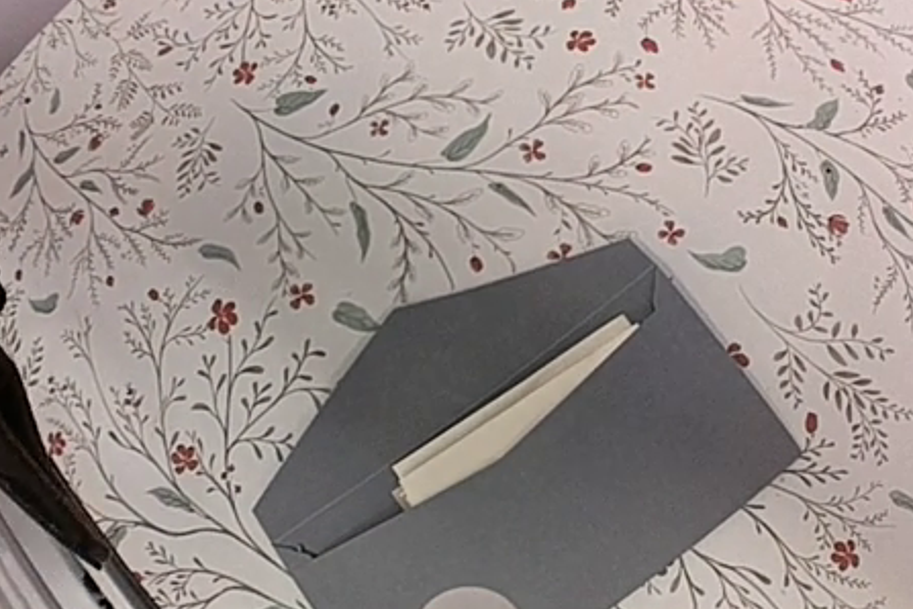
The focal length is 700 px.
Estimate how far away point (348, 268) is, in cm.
35.0
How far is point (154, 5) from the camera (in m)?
0.45
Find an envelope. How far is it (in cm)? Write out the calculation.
Pixel: (664, 442)
Edge pixels: (311, 600), (698, 316)
Span in pixels = √((698 - 311)² + (600 - 316)²) = 480 px
True span ≈ 21.6 cm
Distance = focal length · true span / span in pixels = 700 · 21.6 / 480 = 31.5 cm
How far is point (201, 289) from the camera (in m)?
0.36
